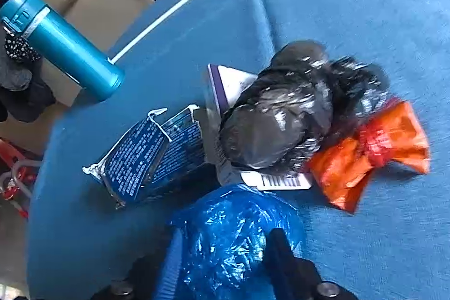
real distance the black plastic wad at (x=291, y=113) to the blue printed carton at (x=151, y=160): 9.6 cm
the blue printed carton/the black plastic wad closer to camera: the black plastic wad
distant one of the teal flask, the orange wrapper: the teal flask
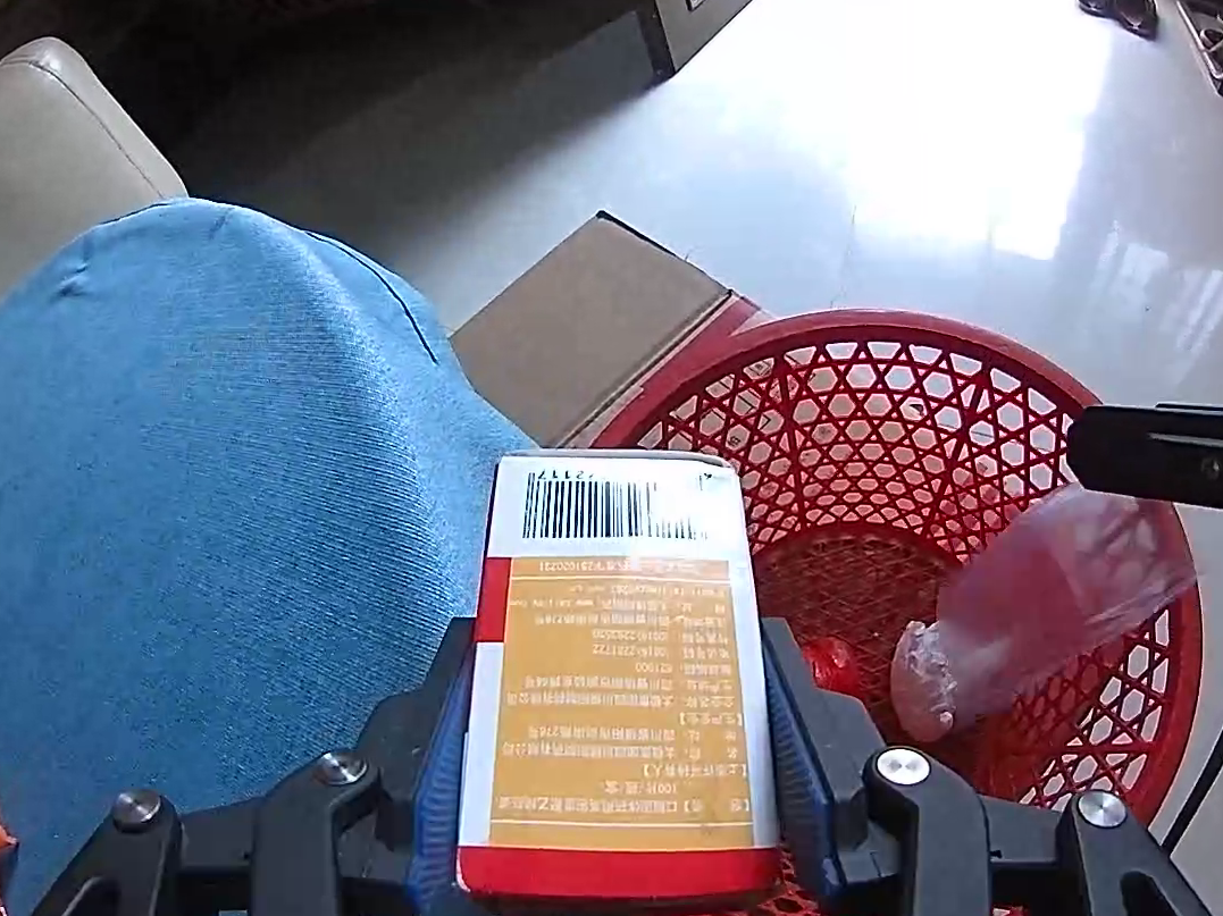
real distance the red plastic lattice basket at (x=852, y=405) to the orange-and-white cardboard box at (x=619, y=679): 22.2 cm
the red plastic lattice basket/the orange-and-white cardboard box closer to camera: the orange-and-white cardboard box
